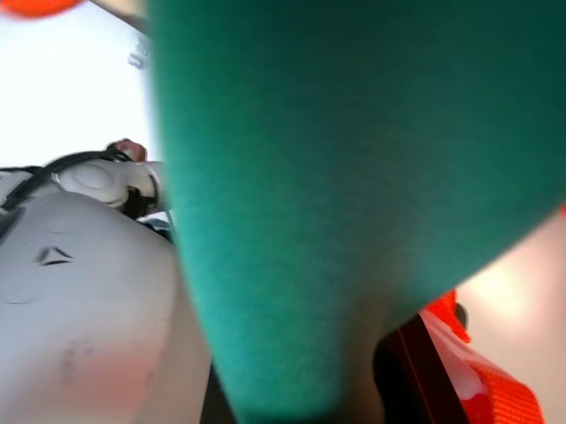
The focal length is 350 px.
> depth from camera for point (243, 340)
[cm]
Approx. 6 cm
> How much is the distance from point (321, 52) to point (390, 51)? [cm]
Approx. 1 cm
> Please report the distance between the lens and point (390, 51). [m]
Approx. 0.06 m
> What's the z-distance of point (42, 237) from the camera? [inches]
Approx. 8 in
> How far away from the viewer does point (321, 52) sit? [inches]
Approx. 2 in
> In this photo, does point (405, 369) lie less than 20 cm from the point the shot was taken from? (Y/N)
Y
